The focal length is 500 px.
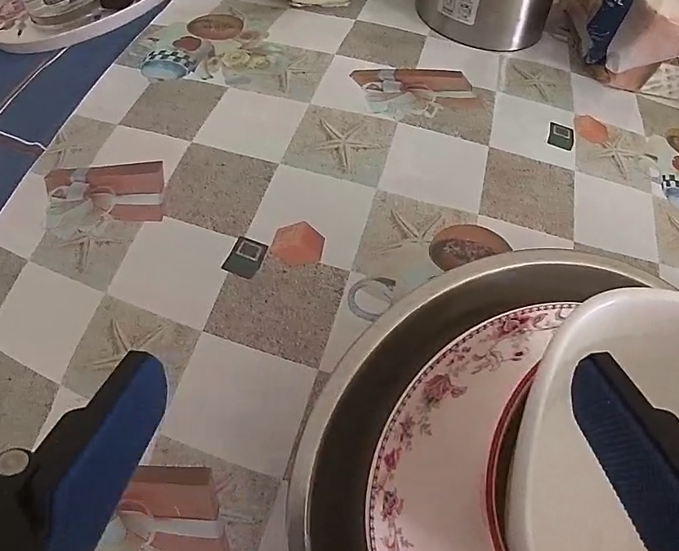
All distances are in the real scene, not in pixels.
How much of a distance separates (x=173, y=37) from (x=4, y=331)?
0.933 feet

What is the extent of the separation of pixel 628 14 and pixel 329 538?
0.40m

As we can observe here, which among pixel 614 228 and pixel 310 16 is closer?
pixel 614 228

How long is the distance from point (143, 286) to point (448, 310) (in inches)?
6.90

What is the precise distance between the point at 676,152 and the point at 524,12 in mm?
178

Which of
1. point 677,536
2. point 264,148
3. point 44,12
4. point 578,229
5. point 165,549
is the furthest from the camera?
point 44,12

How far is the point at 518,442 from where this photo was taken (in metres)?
0.12

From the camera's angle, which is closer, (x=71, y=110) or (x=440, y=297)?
(x=440, y=297)

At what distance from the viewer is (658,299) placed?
0.450 ft

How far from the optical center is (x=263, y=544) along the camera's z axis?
0.707ft

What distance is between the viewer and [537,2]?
14.04 inches

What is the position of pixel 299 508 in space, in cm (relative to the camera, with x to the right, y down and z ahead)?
(-1.5, 8.6, 17.1)

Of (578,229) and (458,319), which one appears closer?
(458,319)

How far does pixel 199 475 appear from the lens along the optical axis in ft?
0.76

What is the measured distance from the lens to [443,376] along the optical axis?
0.21 m

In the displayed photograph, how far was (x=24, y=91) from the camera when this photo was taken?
0.36 meters

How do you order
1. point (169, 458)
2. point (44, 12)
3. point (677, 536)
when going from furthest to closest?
point (44, 12), point (169, 458), point (677, 536)

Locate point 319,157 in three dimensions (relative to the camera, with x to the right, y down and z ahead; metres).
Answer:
(-0.013, -0.078, 0.327)

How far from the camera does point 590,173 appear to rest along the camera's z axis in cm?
32.6

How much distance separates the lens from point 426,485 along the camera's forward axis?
0.20 m

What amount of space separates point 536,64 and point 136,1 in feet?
1.25

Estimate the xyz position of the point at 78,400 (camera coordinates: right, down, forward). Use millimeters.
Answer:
(-144, 72, 244)

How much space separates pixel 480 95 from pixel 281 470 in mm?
302
